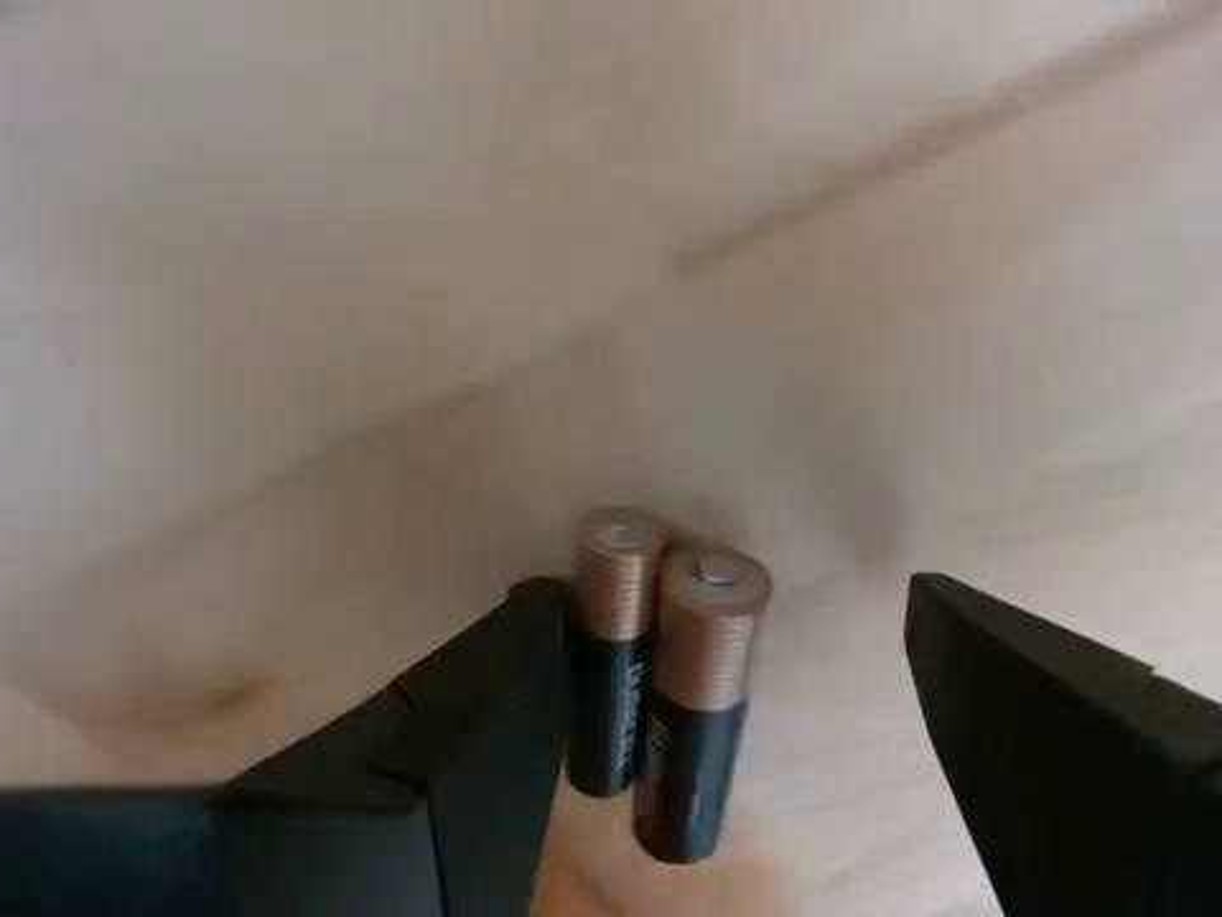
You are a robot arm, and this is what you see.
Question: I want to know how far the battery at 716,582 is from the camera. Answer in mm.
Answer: About 96 millimetres.

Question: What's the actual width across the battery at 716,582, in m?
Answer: About 0.012 metres.

